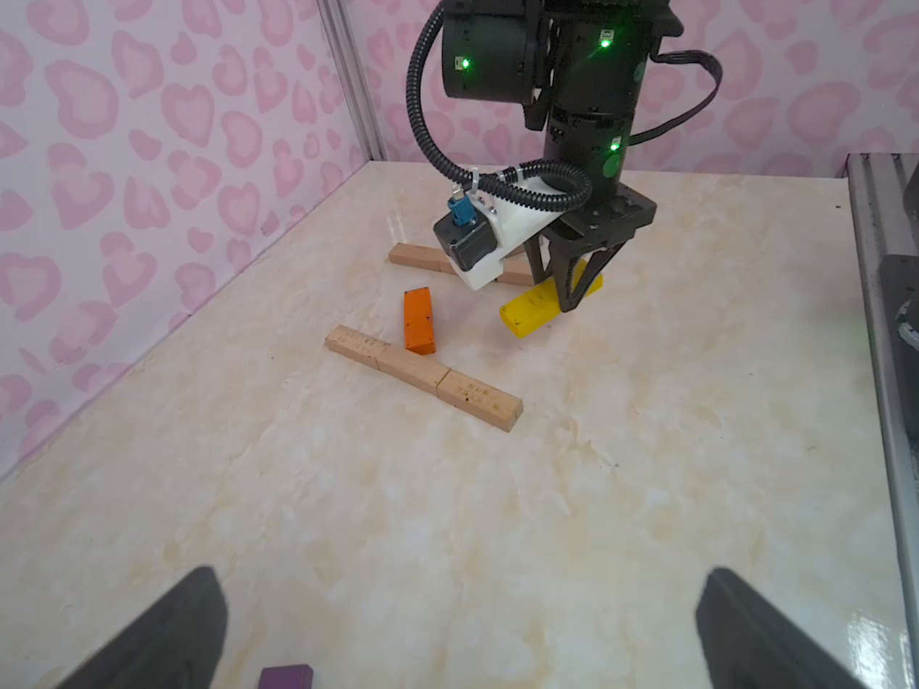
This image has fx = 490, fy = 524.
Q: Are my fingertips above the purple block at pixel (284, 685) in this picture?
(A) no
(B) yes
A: B
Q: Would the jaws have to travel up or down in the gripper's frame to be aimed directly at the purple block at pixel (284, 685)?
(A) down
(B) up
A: A
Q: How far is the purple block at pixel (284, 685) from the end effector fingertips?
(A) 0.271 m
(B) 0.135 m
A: A
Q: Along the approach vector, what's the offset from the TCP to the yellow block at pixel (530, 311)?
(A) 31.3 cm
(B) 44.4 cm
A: A
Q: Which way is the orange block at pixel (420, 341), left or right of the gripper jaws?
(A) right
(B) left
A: B
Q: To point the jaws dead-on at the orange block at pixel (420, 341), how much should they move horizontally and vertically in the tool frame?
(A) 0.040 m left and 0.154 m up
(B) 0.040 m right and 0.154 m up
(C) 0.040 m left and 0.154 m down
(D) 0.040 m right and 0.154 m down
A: C
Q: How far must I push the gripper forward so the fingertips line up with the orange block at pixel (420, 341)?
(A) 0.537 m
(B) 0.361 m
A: B
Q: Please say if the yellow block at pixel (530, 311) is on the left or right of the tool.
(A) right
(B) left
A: A
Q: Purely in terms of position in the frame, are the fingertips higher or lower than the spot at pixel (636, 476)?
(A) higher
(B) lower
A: B
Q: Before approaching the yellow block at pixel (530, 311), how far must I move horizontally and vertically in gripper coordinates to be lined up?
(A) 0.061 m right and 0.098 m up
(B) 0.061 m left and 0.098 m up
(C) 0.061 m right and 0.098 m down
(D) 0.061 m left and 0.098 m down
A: C
